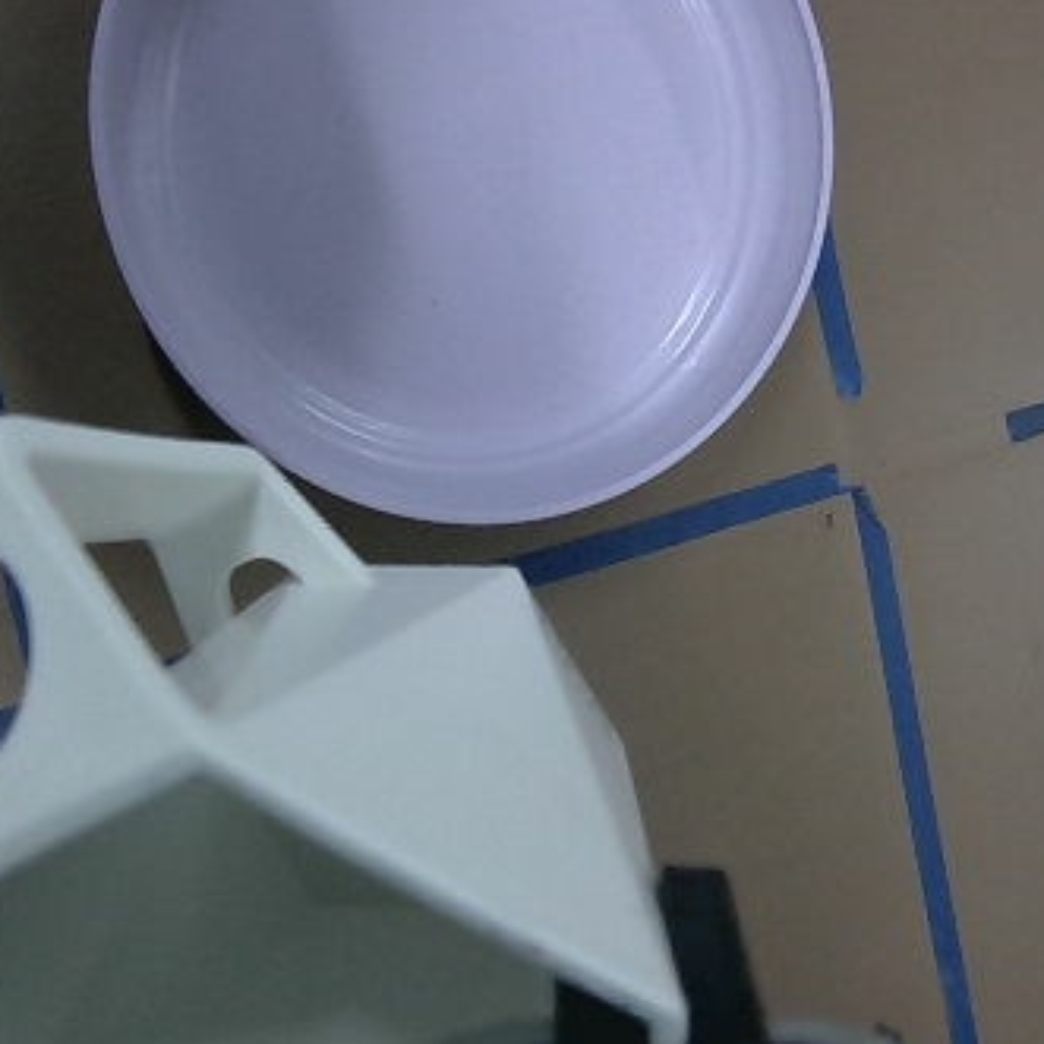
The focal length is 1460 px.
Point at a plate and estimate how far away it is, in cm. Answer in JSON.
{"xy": [465, 134], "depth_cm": 39.2}
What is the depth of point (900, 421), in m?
0.45
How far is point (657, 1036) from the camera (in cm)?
12.6
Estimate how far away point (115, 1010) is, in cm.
18.2
